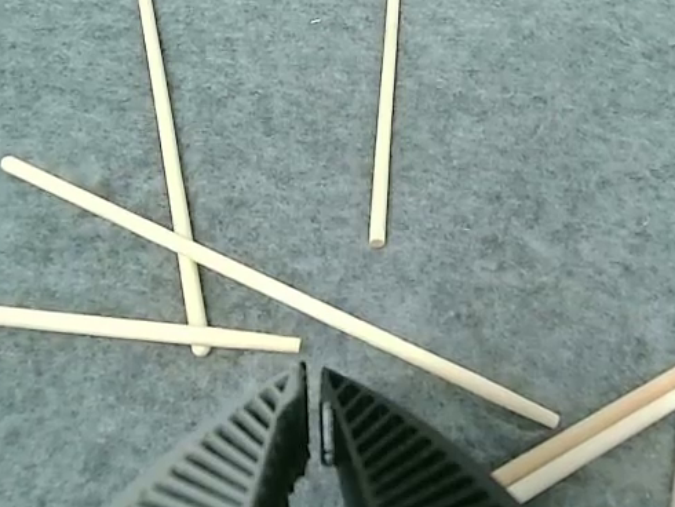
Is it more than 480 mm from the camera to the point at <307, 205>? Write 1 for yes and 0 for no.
0

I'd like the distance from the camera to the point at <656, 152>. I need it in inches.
about 10.1 in

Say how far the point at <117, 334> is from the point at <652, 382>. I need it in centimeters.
about 17.1 cm

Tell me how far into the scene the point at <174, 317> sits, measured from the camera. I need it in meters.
about 0.197 m

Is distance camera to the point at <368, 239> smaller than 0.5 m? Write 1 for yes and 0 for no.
1

